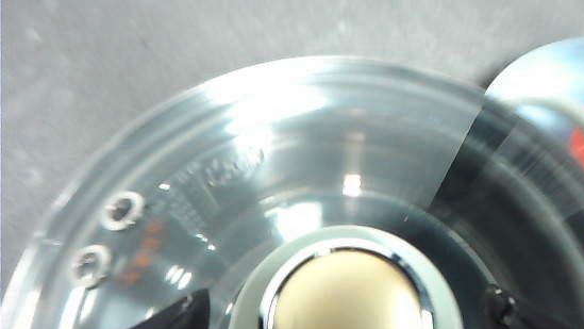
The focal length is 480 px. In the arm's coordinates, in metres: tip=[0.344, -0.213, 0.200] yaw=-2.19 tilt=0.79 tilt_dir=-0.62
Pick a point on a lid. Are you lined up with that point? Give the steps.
Lid: at (150, 228)
Spot straight below the gripper: (348, 302)
Error right in the picture ≈ -0.086 m
Error up in the picture ≈ 0.048 m
Picture right, in the arm's axes = (cos(yaw), sin(yaw)) = (cos(-2.19), sin(-2.19)) = (-0.580, -0.814)
Picture up, in the arm's axes = (-sin(yaw), cos(yaw)) = (0.814, -0.580)
Move = error right × picture right + error up × picture up = -0.086 × (-0.580, -0.814) + 0.048 × (0.814, -0.580) = (0.089, 0.042) m
Goal = tip + move = (0.344, -0.213) + (0.089, 0.042) = (0.433, -0.171) m
Length of the move = √(0.089² + 0.042²) = 0.098 m
Lined up (within 0.02 m)? 0.098 ≥ 0.02, so no
